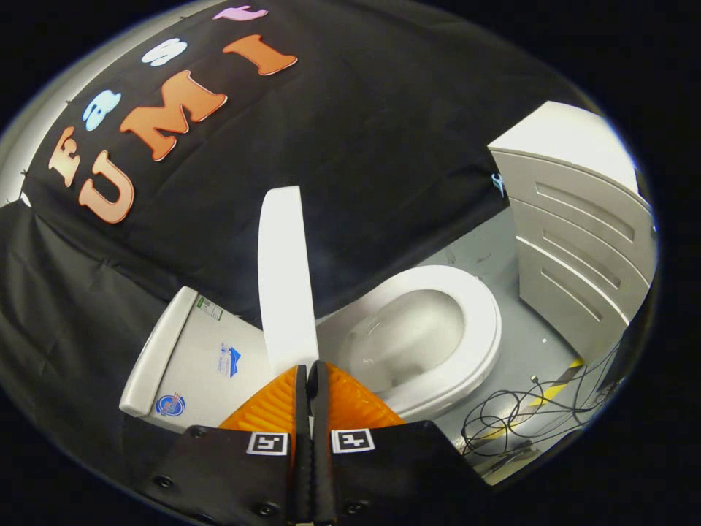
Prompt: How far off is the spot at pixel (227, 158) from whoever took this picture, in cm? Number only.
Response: 74.0

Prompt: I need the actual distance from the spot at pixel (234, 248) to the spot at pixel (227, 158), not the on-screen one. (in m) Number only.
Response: 0.452

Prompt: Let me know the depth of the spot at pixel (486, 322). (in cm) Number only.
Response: 34.8

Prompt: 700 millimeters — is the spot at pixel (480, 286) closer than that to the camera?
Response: yes

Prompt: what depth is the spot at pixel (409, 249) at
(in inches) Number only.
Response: 47.9

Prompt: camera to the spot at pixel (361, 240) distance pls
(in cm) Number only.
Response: 111.6

